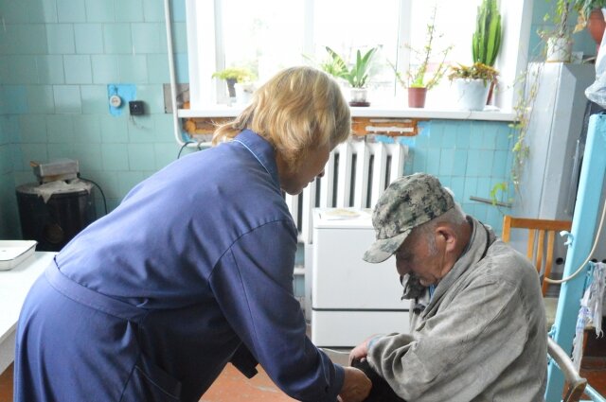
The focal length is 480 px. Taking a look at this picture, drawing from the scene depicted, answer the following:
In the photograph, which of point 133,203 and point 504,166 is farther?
point 504,166

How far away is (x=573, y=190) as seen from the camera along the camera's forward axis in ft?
7.69

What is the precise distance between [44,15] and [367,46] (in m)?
1.97

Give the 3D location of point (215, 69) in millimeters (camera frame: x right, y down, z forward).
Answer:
(-584, -877, 3203)

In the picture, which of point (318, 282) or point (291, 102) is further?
point (318, 282)

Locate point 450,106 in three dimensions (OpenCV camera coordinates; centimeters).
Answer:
(97, -63, 318)

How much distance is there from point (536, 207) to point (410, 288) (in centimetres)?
146

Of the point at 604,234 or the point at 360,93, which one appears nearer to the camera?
the point at 604,234

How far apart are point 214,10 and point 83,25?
796mm

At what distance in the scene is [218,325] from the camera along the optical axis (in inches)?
42.8

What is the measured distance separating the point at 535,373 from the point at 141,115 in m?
2.62

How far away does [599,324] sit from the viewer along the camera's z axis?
6.19ft

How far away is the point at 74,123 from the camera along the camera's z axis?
3.02 meters

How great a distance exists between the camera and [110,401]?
1040 millimetres

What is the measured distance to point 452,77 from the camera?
118 inches

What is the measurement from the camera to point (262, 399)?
2.41 metres

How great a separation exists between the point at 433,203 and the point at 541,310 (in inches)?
14.1

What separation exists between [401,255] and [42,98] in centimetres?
267

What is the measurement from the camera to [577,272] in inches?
67.9

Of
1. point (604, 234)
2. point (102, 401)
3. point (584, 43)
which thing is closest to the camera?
point (102, 401)

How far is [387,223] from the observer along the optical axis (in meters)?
1.20

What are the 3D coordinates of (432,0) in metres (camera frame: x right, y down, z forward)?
(0.83, -1.29, 3.09)

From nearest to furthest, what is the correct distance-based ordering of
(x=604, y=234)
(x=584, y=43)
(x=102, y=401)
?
(x=102, y=401), (x=604, y=234), (x=584, y=43)
